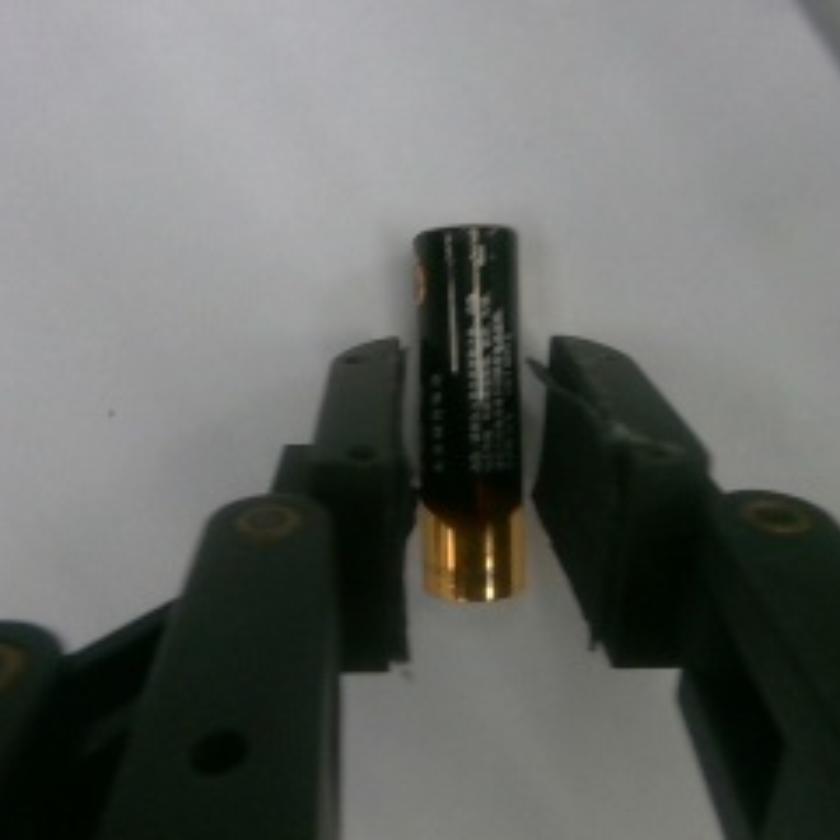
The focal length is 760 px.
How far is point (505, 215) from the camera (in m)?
0.11
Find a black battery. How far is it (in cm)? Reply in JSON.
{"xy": [474, 393], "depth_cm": 8.7}
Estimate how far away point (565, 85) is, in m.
0.10
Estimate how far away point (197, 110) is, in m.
0.11
